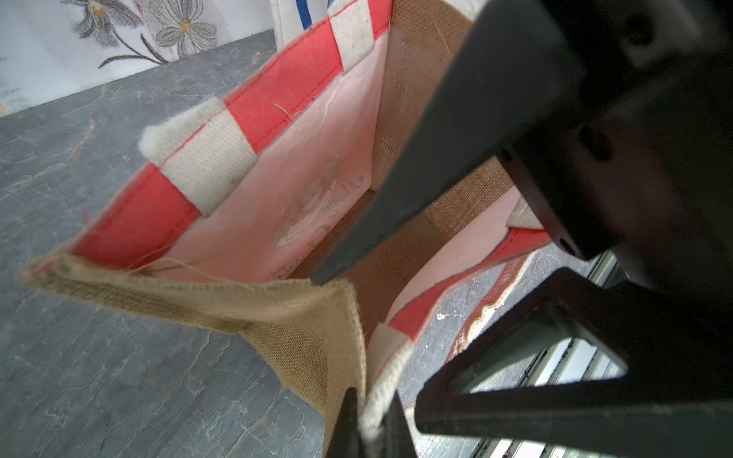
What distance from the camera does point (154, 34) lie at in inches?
16.92

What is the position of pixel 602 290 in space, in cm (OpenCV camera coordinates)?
(7.2, 1.9, 8.1)

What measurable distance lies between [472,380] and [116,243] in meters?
0.15

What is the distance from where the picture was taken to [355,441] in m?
0.07

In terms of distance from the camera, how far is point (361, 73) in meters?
0.18

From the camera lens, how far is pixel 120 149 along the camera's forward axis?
1.143 feet

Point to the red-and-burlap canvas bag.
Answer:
(278, 206)

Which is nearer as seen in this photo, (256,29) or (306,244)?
(306,244)

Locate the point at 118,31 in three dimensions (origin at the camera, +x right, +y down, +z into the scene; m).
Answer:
(-0.407, -0.293, 0.410)

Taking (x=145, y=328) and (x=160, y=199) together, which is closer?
(x=160, y=199)

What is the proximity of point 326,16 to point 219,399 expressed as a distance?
0.33 meters

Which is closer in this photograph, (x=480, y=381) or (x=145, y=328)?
(x=480, y=381)

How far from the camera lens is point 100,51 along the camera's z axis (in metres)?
0.41

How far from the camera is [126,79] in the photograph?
0.40m

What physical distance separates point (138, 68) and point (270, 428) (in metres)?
0.53

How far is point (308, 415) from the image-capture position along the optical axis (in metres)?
0.26

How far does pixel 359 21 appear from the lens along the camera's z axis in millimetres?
158

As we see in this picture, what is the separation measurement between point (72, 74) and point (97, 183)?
0.20 meters
